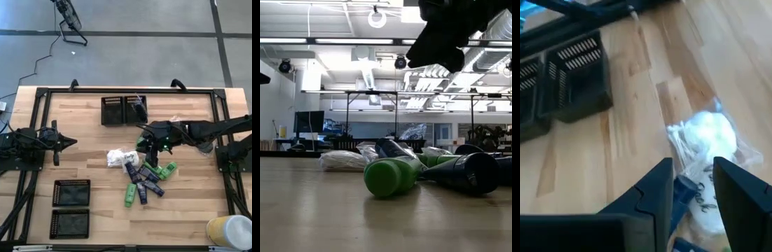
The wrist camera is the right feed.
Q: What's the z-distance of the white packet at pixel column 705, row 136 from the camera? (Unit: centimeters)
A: Somewhere near 27.1cm.
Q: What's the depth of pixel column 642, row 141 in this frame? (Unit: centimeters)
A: Roughly 33.2cm from the viewpoint.
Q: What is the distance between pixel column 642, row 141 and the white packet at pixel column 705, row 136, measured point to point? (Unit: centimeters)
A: Estimated: 9.9cm.
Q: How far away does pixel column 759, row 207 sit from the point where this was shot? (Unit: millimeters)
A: Estimated at 57mm.
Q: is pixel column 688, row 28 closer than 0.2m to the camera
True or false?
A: False
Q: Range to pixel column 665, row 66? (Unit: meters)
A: 0.390m or so.
